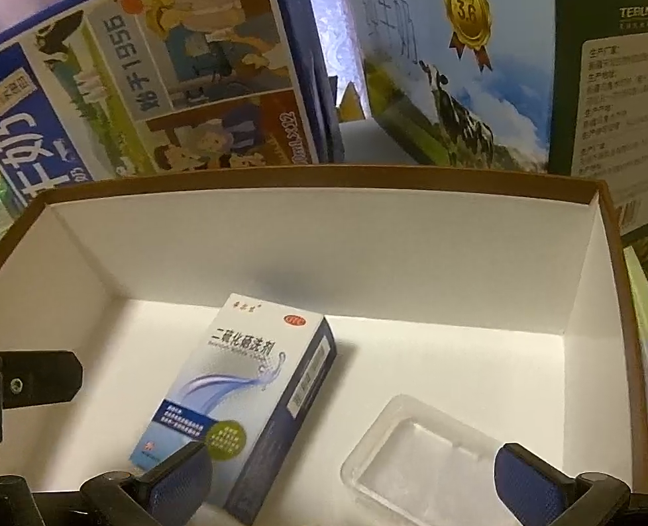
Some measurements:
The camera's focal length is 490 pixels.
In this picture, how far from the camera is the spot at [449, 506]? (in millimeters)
About 220 mm from the camera.

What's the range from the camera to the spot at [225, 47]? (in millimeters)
About 288 mm.

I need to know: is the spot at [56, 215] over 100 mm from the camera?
yes

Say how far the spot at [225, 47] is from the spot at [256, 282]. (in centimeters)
approx 15.2 cm

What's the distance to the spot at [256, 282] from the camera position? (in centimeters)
Around 31.2 cm.

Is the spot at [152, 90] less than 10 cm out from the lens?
no

